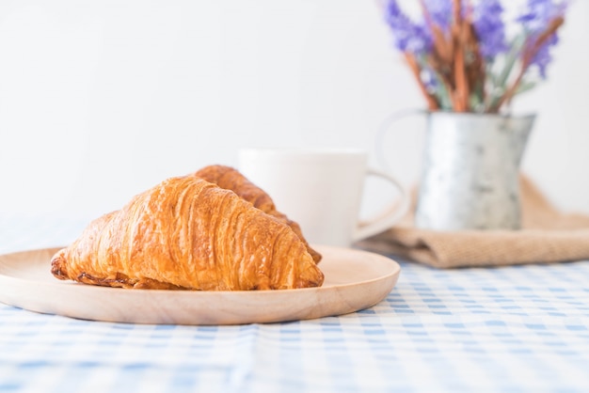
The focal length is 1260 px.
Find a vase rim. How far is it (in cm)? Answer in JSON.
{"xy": [483, 115], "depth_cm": 97.8}
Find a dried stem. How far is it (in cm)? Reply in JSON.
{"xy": [528, 60], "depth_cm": 97.4}
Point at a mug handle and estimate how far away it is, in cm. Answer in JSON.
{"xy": [386, 216], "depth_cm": 97.9}
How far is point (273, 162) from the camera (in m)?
0.89
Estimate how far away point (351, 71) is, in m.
1.20
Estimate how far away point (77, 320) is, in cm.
68.9
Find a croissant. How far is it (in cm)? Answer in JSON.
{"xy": [188, 243], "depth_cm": 69.4}
